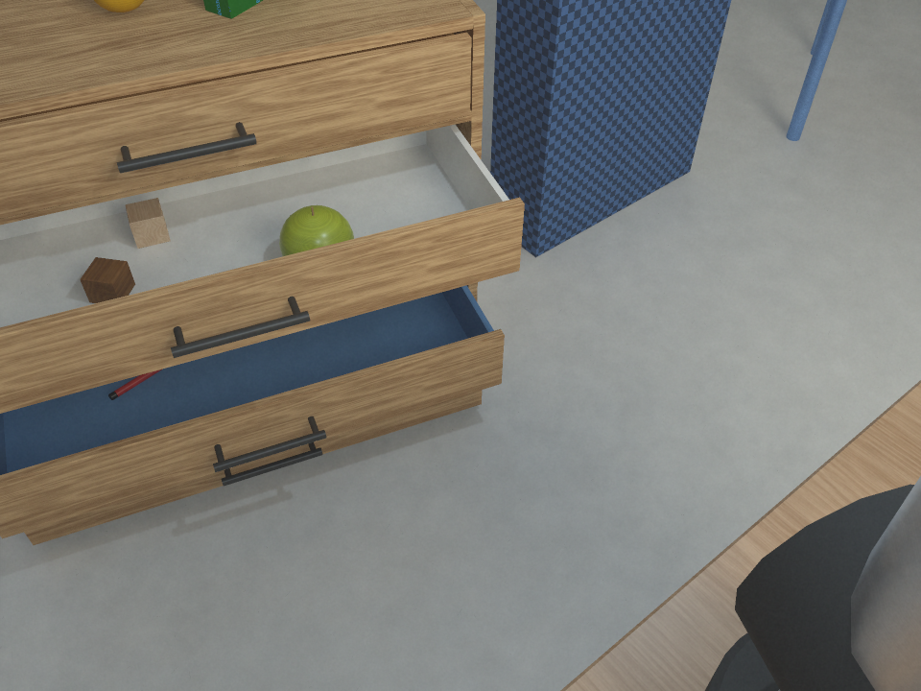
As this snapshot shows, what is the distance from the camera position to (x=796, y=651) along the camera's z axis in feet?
1.042

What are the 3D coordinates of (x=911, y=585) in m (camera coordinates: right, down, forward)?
(0.134, 0.071, 0.258)

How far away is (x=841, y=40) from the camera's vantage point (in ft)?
6.881

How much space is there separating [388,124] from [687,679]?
70.5 centimetres

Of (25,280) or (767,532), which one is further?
(25,280)

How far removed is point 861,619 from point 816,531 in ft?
0.120

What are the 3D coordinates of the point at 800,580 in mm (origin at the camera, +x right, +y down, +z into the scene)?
(125, 86, 319)

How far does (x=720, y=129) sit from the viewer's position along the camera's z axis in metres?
1.834

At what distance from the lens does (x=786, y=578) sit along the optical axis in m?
0.323

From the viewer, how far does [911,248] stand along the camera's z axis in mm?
1576

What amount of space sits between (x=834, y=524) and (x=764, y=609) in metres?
0.043

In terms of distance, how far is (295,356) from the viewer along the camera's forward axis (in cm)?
120.8

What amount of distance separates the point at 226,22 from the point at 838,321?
1.067 m

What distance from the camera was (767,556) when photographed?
1.085ft

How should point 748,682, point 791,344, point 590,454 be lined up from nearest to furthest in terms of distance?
point 748,682 → point 590,454 → point 791,344

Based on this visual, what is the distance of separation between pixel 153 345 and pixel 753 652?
25.59 inches

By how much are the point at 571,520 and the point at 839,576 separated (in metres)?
0.888

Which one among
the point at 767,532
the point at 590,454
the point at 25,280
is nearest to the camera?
the point at 767,532

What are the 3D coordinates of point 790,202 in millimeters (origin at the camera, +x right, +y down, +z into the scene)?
(632, -273, 1664)

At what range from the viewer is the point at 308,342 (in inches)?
48.29

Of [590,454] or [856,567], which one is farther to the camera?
[590,454]

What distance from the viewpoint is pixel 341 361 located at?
120.2cm

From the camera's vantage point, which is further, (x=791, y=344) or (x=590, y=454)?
(x=791, y=344)
